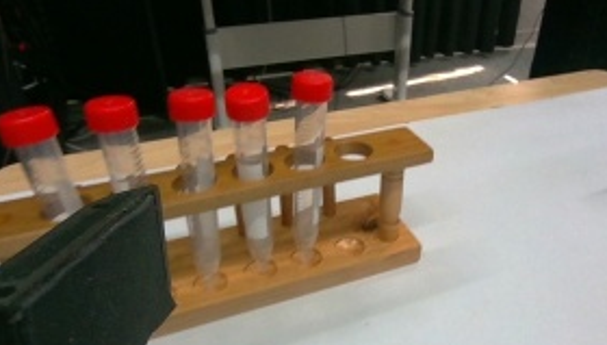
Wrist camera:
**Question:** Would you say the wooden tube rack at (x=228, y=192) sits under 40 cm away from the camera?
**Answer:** Yep

